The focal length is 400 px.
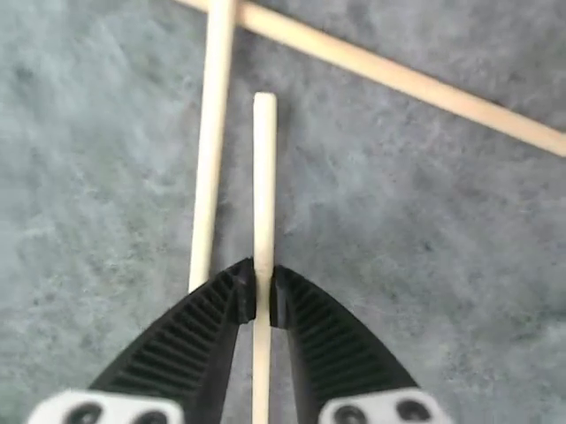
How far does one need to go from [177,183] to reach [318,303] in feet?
0.168

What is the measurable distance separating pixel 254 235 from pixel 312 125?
3.6 centimetres

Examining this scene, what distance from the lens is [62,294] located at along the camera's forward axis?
4.92 inches

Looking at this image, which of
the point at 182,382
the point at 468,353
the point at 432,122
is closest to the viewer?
the point at 182,382

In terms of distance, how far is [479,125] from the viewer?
0.110 meters

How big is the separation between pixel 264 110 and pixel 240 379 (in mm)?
94

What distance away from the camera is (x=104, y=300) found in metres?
0.126

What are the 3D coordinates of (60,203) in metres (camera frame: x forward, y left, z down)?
(0.113, 0.065, -0.003)

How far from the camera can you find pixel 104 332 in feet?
0.430

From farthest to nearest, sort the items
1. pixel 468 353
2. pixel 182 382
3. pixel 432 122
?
pixel 468 353, pixel 432 122, pixel 182 382

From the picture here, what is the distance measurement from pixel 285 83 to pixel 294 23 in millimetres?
14

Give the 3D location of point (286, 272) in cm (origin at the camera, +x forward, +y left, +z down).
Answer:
(11.8, 0.1, 1.8)

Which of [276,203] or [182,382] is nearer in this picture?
[182,382]

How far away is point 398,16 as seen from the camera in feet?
0.322

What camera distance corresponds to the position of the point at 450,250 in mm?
124

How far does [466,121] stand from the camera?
4.29 inches

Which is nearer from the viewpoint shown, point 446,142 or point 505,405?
point 446,142

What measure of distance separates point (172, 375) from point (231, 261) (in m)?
0.043

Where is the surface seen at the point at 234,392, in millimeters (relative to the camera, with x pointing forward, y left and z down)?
(143, 20, 64)

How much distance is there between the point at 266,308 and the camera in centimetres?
12.3

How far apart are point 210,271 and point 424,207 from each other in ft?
0.222

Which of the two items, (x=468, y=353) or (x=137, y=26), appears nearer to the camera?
(x=137, y=26)

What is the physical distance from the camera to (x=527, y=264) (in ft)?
0.417
